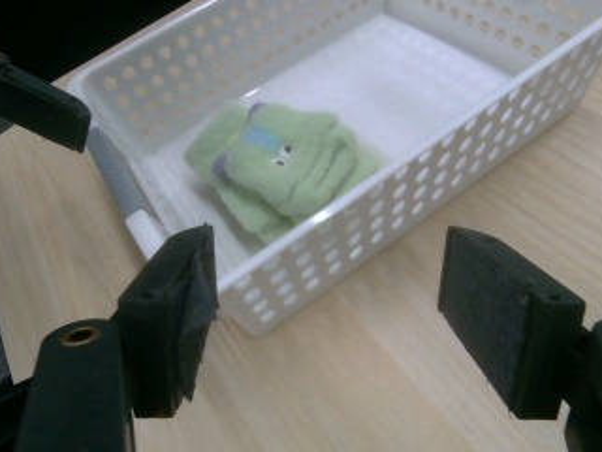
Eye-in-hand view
* **the cloth at [285, 170] depth from viewpoint:** 0.242 metres
* **farther from lens, the basket wall at [420, 198] or point [224, 151]:** Point [224, 151]
* **point [181, 87] depth estimate:** 0.321 metres
* **point [379, 307] distance to camera:** 0.233 metres
* **Euclidean the basket wall at [420, 198]–the cloth at [285, 170]:** 0.079 metres
